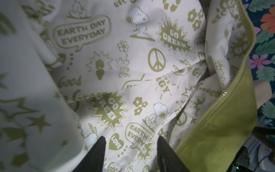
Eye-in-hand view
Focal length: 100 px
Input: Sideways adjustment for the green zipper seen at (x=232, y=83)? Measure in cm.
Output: 16.9 to the right
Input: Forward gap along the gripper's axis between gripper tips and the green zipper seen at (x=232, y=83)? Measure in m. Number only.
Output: 0.083
